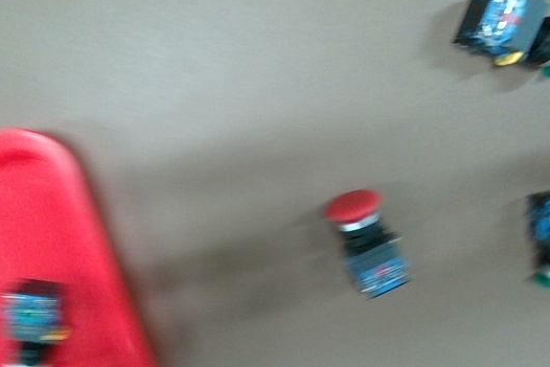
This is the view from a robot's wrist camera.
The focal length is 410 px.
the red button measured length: 0.04 m
